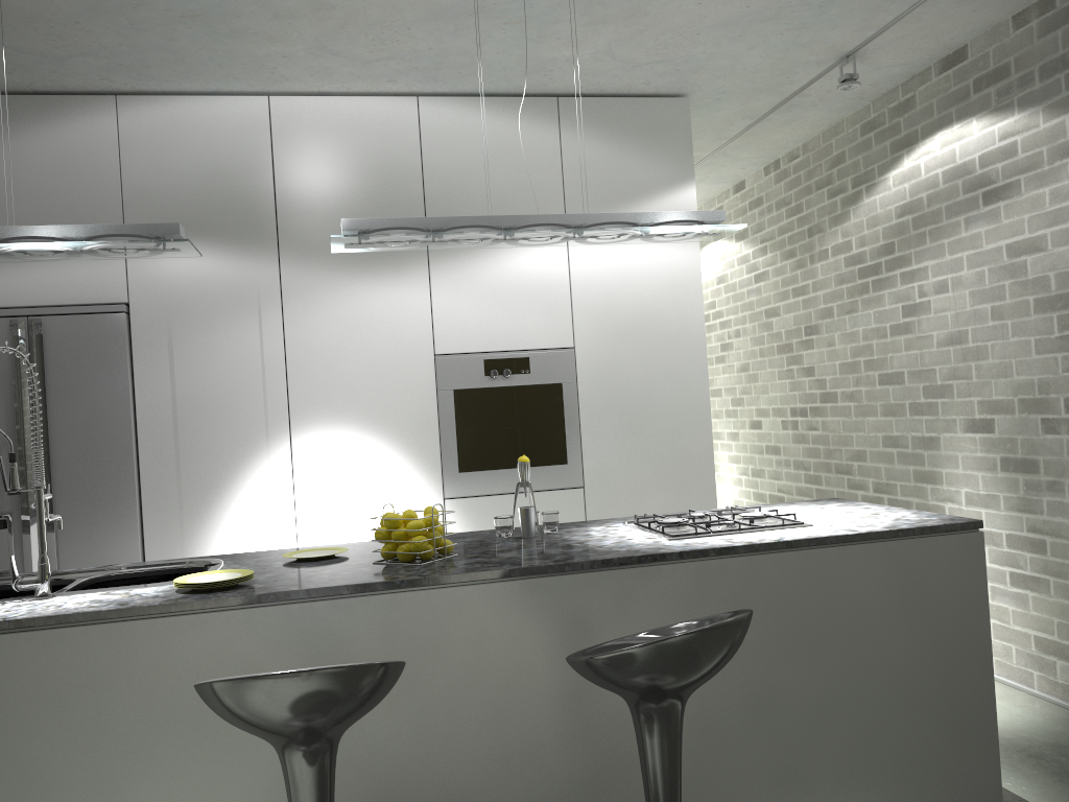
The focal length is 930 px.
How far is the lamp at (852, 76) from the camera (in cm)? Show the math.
Edge pixels: (848, 56), (848, 91)
Real size ≈ 16.4 cm
Size in the image = 91 - 56 = 35 px
Depth = focal length * real size / size in the image = 930 * 16.4 / 35 = 435.8 cm
